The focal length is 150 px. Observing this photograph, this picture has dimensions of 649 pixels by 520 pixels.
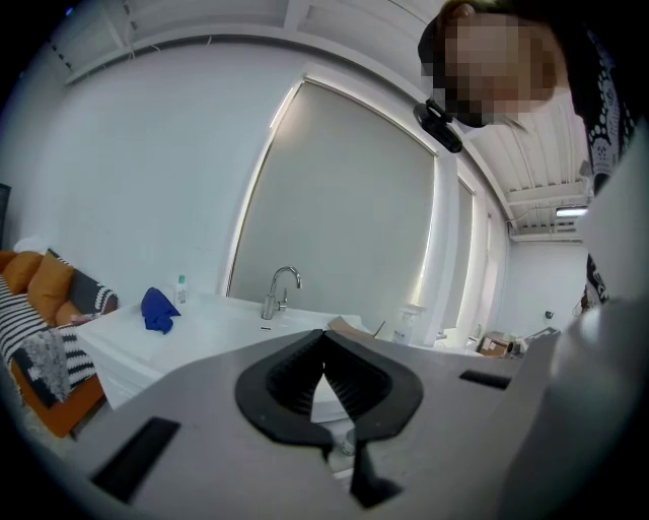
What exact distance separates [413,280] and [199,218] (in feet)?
5.249

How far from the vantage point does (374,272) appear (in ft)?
3.605

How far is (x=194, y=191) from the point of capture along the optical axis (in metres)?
0.571

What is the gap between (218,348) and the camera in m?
0.367

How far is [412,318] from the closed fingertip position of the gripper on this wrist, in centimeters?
45.5

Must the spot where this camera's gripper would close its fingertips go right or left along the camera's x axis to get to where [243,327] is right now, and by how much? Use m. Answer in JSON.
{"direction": "left", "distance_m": 0.310}

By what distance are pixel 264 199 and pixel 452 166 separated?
1872 millimetres

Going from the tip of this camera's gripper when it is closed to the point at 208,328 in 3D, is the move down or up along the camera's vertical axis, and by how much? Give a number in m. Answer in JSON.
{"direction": "down", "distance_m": 0.196}

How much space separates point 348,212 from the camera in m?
1.000

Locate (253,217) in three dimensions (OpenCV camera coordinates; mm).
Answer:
(-387, -225, 817)

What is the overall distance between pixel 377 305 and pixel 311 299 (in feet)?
1.783

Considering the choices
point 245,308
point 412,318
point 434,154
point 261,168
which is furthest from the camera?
point 434,154

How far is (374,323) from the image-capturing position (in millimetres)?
1129

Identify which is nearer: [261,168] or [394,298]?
[261,168]

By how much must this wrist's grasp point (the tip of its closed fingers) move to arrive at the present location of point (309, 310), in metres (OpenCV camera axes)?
(-0.080, 0.280, 0.829)

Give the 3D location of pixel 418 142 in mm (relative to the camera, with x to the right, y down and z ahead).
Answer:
(1030, -1220, 1242)

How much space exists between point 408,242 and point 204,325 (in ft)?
4.723

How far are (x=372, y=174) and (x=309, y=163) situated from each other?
1.607ft

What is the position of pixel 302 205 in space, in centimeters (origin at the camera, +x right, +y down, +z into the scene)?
(-11.3, -31.5, 90.1)

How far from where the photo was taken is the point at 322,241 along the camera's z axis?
3.123ft

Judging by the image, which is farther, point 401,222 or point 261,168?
point 401,222

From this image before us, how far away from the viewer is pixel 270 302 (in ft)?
2.067

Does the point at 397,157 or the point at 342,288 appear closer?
the point at 342,288

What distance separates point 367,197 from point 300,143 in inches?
23.37

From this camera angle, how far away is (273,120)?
27.20 inches

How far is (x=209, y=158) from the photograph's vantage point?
1.907 ft

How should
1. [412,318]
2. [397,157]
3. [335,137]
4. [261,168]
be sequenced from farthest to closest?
[397,157], [335,137], [261,168], [412,318]
